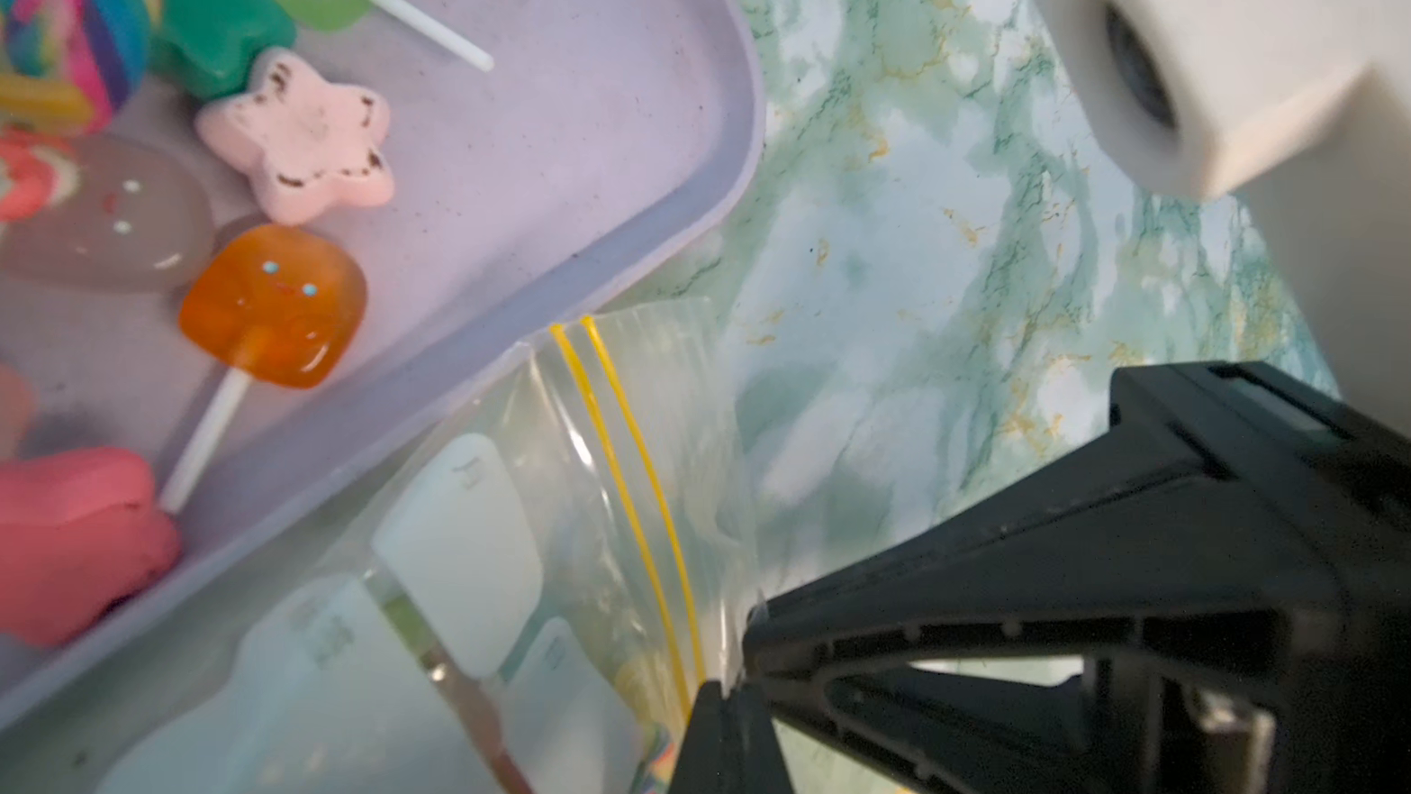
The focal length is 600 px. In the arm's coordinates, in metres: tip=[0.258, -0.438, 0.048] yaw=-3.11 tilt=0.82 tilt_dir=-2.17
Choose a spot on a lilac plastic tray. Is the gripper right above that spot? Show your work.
Lilac plastic tray: at (571, 161)
Going straight down, the gripper lands at: (633, 662)
Error right in the picture ≈ -0.017 m
Error up in the picture ≈ 0.094 m
Picture right, in the arm's axes = (cos(yaw), sin(yaw)) = (cos(-3.11), sin(-3.11)) = (-1.000, -0.032)
Picture up, in the arm's axes = (-sin(yaw), cos(yaw)) = (0.032, -1.000)
Move = error right · picture right + error up · picture up = -0.017 · (-1.000, -0.032) + 0.094 · (0.032, -1.000) = (0.020, -0.093) m
New position = tip + move = (0.258, -0.438) + (0.020, -0.093) = (0.278, -0.531) m
Length of the move = √(0.020² + (-0.093)²) = 0.095 m
Lined up (within 0.02 m)? 0.095 ≥ 0.02, so no
